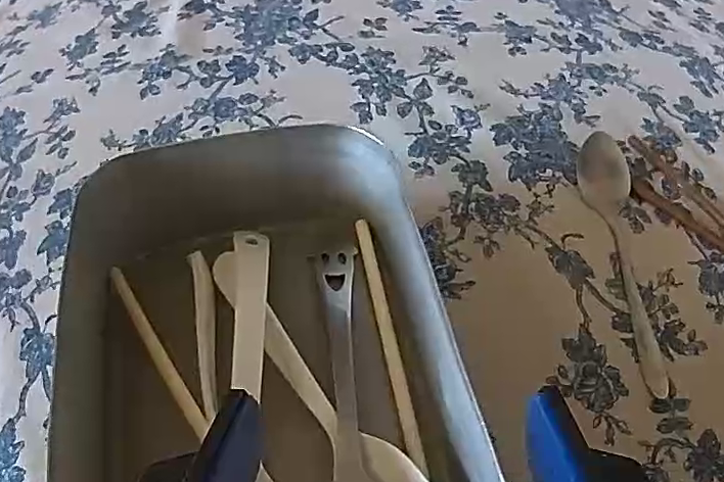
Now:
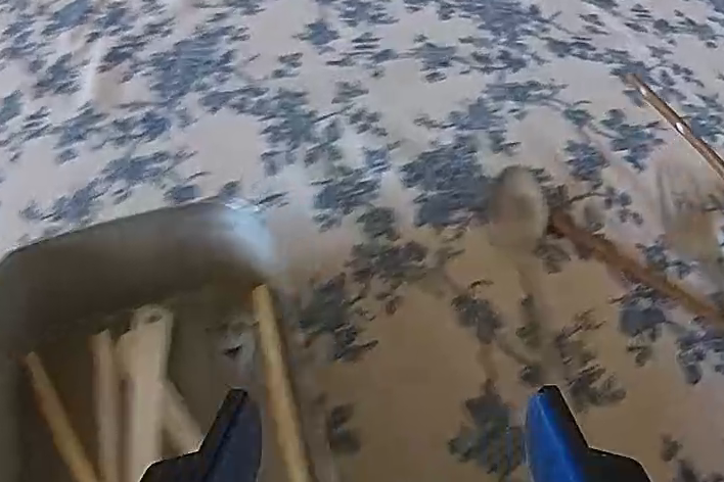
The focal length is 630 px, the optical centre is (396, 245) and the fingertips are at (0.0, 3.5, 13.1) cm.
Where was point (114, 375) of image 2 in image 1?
[210, 295]
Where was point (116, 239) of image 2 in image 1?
[223, 156]
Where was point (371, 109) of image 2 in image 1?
[458, 73]
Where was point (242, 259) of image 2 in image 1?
[352, 189]
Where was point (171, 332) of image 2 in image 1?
[269, 258]
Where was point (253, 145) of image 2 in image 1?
[344, 95]
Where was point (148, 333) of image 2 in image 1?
[248, 256]
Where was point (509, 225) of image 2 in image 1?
[599, 185]
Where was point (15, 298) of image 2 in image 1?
[116, 206]
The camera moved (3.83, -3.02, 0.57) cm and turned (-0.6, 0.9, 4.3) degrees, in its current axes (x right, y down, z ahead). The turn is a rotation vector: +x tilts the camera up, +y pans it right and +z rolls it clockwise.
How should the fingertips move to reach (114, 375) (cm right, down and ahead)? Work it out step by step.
In image 1: (210, 295)
Lens distortion: too large to triangulate
Depth by eye ≈ 22.9 cm
Right of the camera ≈ -11.2 cm
Down from the camera ≈ 5.2 cm
Offset = (right, down, depth) − fingertips = (-11.2, 5.2, 22.9) − (0.0, 3.5, 13.1) = (-11.2, 1.7, 9.8) cm
Between the fingers? no
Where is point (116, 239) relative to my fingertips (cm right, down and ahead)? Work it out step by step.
In image 1: (223, 156)
Lens distortion: too large to triangulate
Depth by eye ≈ 23.6 cm
Right of the camera ≈ -11.3 cm
Down from the camera ≈ -0.2 cm
Offset = (right, down, depth) − fingertips = (-11.3, -0.2, 23.6) − (0.0, 3.5, 13.1) = (-11.3, -3.7, 10.5) cm
Between the fingers? no
